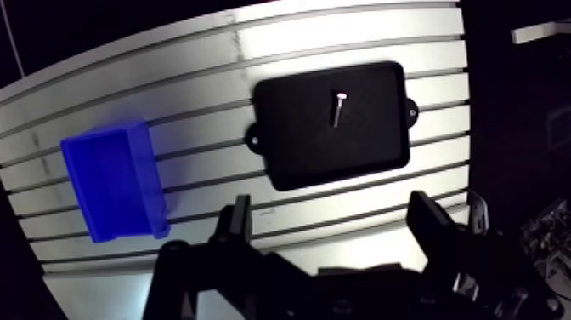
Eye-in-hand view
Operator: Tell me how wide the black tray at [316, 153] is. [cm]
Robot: 15.0 centimeters
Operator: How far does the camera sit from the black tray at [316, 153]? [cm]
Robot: 43.9 centimeters
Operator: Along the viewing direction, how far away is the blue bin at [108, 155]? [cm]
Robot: 42.9 centimeters
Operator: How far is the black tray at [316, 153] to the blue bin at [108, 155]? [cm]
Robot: 29.7 centimeters
